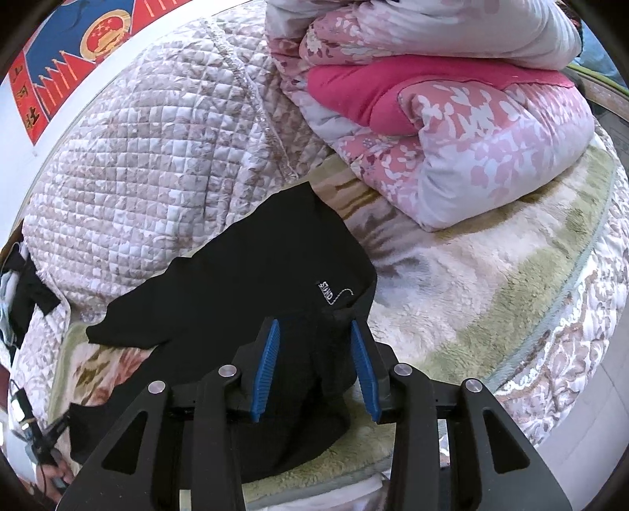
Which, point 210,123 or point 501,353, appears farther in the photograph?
point 210,123

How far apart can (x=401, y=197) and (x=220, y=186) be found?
371mm

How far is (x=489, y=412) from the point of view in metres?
0.05

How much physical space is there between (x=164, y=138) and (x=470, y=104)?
0.51m

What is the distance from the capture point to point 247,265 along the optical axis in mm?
325

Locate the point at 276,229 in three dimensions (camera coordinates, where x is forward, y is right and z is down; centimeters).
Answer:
(33.6, -5.1, -4.8)

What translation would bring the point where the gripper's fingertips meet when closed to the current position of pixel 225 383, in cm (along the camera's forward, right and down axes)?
(-6.0, -3.0, 0.3)

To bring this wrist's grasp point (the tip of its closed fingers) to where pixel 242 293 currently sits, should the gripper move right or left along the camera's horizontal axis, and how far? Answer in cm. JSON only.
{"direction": "left", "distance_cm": 9.0}

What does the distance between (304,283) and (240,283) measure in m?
0.10

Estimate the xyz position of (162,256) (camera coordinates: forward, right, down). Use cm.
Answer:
(48.5, -34.9, -1.6)

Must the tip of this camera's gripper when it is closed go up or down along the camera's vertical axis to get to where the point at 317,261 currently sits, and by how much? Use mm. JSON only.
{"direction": "up", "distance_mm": 38}

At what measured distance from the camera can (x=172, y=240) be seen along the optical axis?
0.47 meters

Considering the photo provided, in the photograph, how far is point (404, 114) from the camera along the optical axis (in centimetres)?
20.5

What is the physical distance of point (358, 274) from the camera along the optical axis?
0.762ft

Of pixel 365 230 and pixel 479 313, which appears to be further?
pixel 365 230

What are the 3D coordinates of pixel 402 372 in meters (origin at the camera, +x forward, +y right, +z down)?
(0.074, 0.031, 0.038)

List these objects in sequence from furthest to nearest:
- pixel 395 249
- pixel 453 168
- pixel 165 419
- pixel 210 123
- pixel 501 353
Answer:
pixel 210 123, pixel 395 249, pixel 453 168, pixel 501 353, pixel 165 419

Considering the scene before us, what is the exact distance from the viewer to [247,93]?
1.251ft

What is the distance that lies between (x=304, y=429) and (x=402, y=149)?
1.066 ft

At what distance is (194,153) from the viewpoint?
15.89 inches

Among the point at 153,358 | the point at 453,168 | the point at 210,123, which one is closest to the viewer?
the point at 453,168

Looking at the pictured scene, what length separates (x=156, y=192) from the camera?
0.43 meters

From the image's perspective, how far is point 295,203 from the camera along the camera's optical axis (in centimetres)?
35.1

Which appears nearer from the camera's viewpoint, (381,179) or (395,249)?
(395,249)

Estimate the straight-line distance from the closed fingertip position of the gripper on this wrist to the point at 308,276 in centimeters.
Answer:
13.3

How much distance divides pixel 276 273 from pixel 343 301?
4.01 inches

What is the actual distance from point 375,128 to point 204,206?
0.38 m
